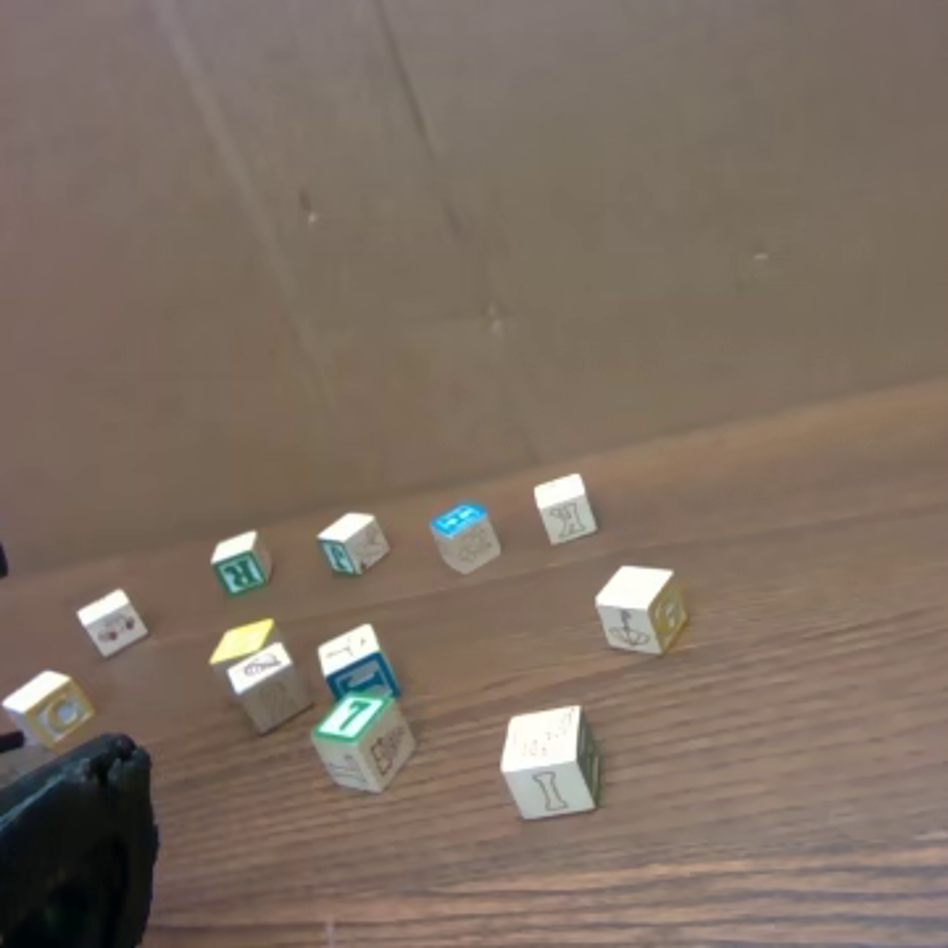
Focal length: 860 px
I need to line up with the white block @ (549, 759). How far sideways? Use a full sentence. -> The lateral offset of the white block @ (549, 759) from the gripper fingertips is 0.020 m left.
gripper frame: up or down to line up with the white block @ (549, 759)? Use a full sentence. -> In the tool frame, pointing straight at the white block @ (549, 759) requires the gripper to move down.
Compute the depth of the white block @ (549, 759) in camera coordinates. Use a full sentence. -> In this image, the depth of the white block @ (549, 759) is roughly 0.326 m.
